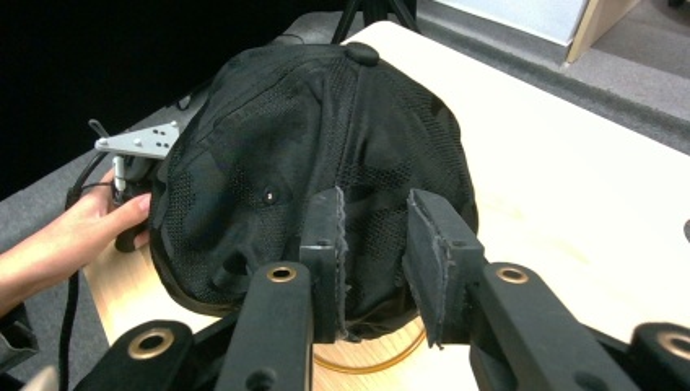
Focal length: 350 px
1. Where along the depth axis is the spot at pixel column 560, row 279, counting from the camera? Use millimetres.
I'd say 331 millimeters.
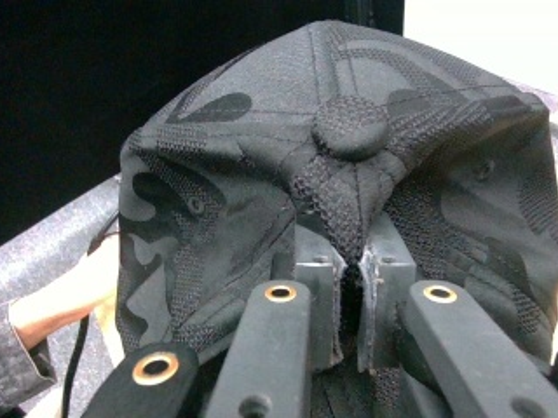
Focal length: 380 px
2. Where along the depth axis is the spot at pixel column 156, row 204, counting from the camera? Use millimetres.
I'd say 141 millimeters.
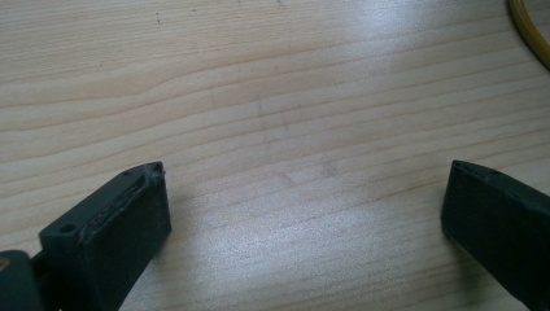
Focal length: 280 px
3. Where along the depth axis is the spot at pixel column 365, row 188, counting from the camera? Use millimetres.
I'd say 110 millimeters.
